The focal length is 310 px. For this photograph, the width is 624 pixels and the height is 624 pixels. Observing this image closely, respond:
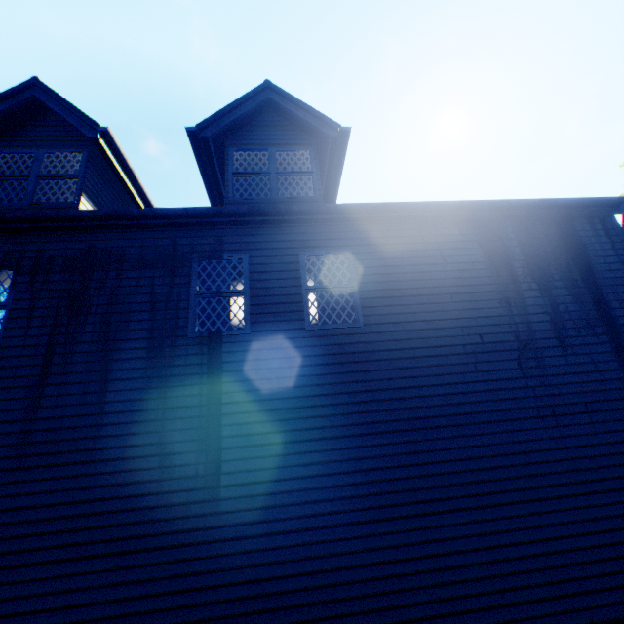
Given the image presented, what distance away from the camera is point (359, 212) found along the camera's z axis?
614cm

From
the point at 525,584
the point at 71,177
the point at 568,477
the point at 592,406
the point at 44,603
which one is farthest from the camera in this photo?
the point at 71,177

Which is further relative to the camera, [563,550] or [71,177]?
[71,177]

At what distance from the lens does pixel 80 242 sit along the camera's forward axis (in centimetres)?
584

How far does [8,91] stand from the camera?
6.57m

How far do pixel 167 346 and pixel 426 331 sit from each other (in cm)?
454

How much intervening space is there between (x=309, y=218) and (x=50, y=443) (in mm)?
5612

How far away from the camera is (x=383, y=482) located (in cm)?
472

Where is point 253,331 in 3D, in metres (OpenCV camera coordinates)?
(-1.01, 0.33, 5.45)

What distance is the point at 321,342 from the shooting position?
545 centimetres

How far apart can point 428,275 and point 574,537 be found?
4.62 m

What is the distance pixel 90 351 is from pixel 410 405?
5.36m

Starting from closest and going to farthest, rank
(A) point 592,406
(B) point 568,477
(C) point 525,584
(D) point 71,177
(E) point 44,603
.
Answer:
(E) point 44,603
(C) point 525,584
(B) point 568,477
(A) point 592,406
(D) point 71,177

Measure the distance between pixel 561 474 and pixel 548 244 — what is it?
446 cm

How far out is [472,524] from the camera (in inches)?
181

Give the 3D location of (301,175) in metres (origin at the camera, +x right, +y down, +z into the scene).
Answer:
(-0.23, -3.13, 7.14)

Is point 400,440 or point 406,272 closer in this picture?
point 400,440

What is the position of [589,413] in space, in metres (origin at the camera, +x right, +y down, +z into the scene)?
(4.74, 1.74, 5.33)

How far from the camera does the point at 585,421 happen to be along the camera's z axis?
527 cm

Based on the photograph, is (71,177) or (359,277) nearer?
(359,277)

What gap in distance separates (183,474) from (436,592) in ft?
12.7

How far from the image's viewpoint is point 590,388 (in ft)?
18.0

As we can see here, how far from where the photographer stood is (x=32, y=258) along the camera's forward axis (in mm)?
5648
